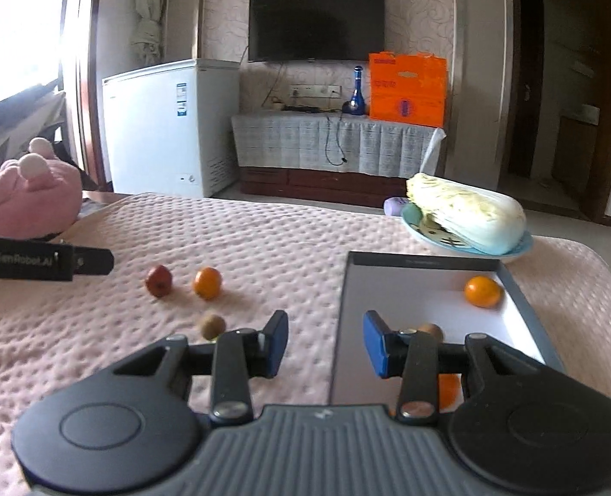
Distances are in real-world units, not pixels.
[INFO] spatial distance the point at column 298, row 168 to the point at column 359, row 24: 1.03 meters.
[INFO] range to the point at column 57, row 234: 0.42 meters.
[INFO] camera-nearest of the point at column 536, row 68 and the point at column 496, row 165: The point at column 496, row 165.
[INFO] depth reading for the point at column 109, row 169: 2.04 meters.
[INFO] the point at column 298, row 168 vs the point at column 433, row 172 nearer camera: The point at column 433, row 172.
